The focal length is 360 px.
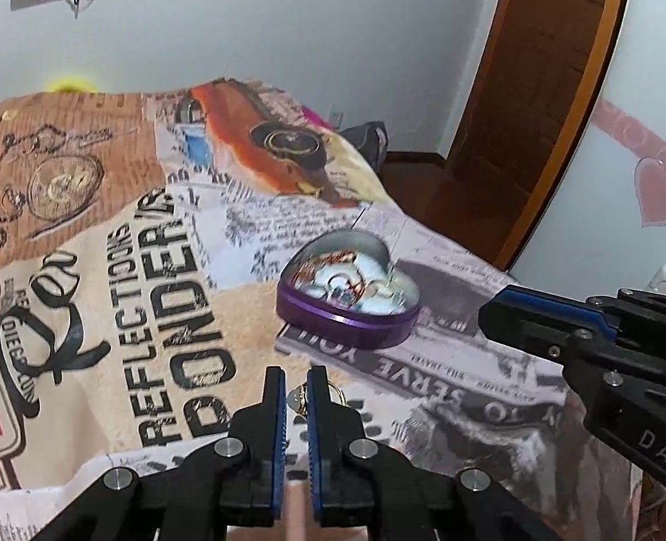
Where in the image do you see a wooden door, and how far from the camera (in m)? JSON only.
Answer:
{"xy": [531, 62], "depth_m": 1.465}

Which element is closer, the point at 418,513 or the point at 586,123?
the point at 418,513

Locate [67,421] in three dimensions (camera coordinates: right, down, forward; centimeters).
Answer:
(-15.3, 8.8, 15.4)

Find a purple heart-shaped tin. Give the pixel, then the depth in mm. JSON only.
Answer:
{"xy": [347, 290], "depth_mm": 257}

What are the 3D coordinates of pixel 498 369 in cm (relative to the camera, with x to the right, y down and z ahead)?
(12.3, 7.0, 23.7)

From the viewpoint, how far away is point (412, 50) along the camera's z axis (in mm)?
1599

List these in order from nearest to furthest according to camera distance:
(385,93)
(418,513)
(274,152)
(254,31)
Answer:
(418,513), (274,152), (254,31), (385,93)

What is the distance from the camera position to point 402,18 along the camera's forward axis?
1.437 meters

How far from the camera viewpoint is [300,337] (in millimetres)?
247

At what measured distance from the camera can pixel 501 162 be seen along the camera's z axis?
1.826 metres

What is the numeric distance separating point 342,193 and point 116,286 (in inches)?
17.81

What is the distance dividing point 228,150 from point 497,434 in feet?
1.909

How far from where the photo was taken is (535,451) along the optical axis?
0.169 metres

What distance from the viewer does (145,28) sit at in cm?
95.4

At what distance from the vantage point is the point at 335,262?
278mm

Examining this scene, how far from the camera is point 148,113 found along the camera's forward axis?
626mm

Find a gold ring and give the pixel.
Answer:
[301,398]

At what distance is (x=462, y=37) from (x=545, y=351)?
86.01 inches

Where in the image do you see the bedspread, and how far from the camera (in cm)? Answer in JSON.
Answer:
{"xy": [156, 285], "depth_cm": 24.3}

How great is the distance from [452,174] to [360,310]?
2.180 metres

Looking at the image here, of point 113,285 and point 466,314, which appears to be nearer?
point 113,285
